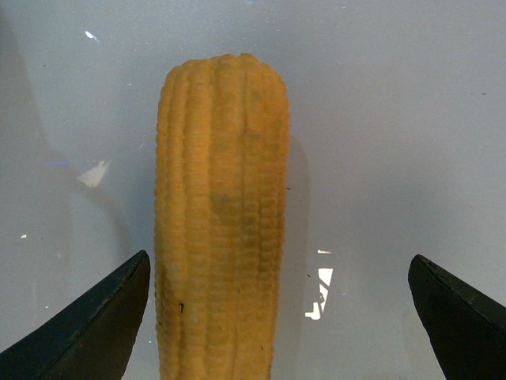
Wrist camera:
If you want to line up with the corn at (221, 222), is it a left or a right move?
Left
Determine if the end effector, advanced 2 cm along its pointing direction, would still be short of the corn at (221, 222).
No
